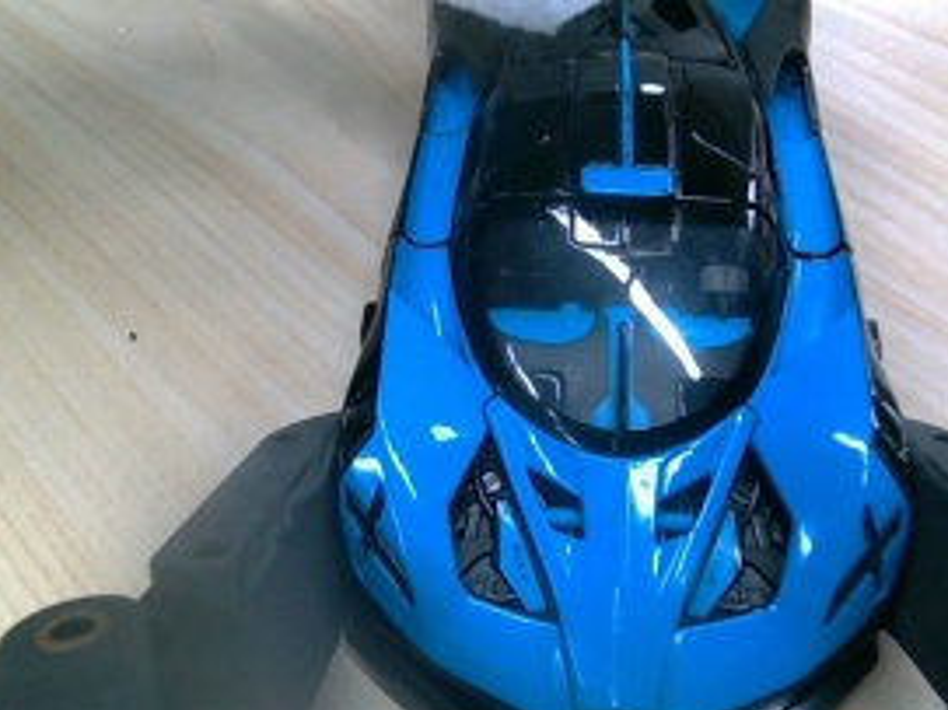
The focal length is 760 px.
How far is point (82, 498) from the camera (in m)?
0.111
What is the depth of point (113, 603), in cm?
6.0
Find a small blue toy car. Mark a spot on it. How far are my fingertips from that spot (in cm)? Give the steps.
Where the fingertips would meet: at (601, 462), depth ≈ 11.2 cm
Small blue toy car: at (620, 463), depth ≈ 8.8 cm
Forward = object depth − fingertip depth = 8.8 − 11.2 = -2.4 cm
Right of the fingertips ≈ 0.0 cm
Down from the fingertips ≈ -0.1 cm
Total distance = √(forward² + right² + down²) = √((-2.4)² + 0.0² + (-0.1)²) = 2.4 cm
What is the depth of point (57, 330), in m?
0.126
